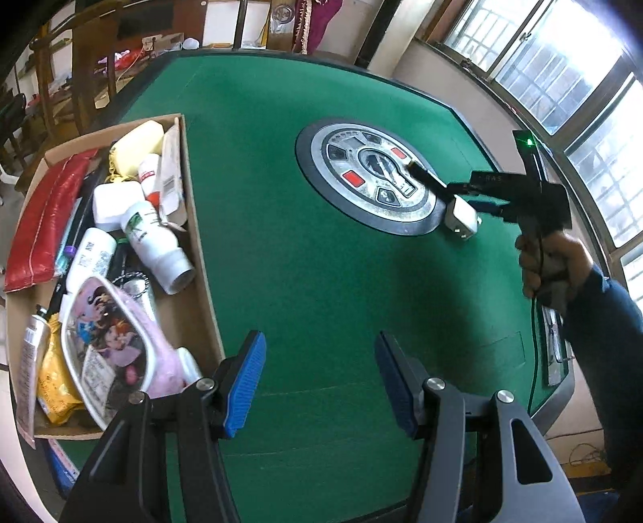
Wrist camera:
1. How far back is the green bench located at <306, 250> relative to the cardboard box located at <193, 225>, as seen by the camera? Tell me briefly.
Around 6.3 cm deeper.
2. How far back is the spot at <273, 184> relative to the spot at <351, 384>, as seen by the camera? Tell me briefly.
Around 6.0 cm deeper.
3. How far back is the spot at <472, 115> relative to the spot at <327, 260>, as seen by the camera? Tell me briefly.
Around 83.0 cm deeper.
